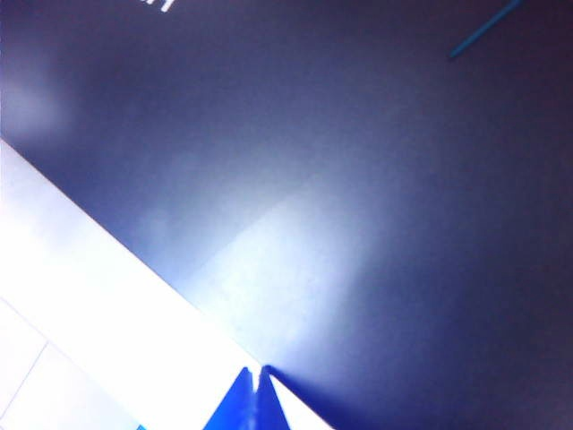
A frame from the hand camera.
camera to the lid located at 358,179 distance pls
Options: 3 cm | 7 cm | 4 cm | 10 cm
=> 10 cm
Say which is nearer to the lens: point 390,145 or point 59,182.
Options: point 390,145 | point 59,182
=> point 390,145
Guess how far point 409,365 is from the lens.
Options: 15 cm | 9 cm
=> 9 cm
Is it more than 20 cm from the camera to point 532,295?
Options: Yes | No
=> No
point 481,244 vs point 34,92, which is further away
Options: point 481,244 | point 34,92
=> point 34,92
